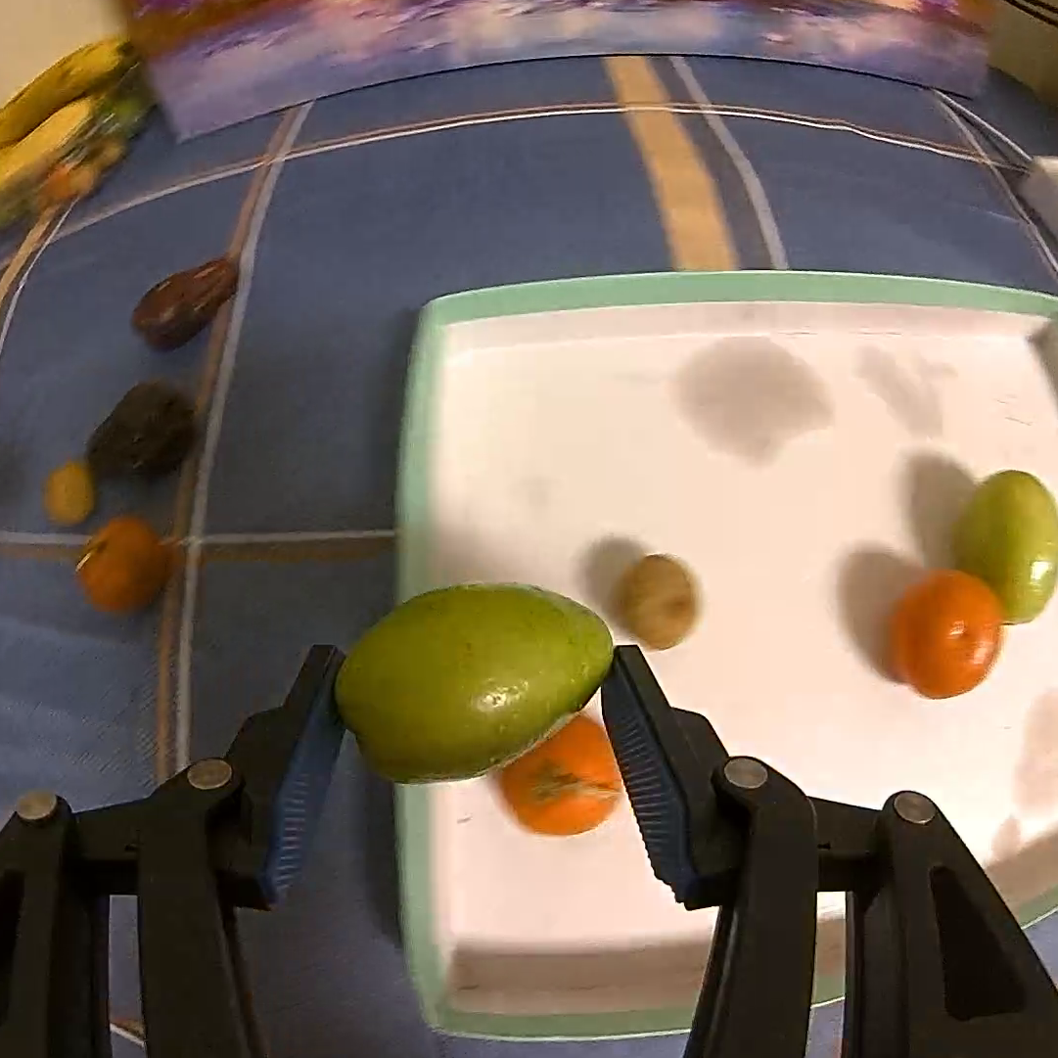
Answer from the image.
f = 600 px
Q1. After a 90-degree counterclockwise rotation of the image, is the large green fruit @ x=464, y=673 positioned below or above the orange @ x=948, y=629?
A1. Below.

Q2. To line the orange @ x=948, y=629 up vertically with the large green fruit @ x=464, y=673 in the picture, must the orange @ x=948, y=629 slide to the right?
A2. No.

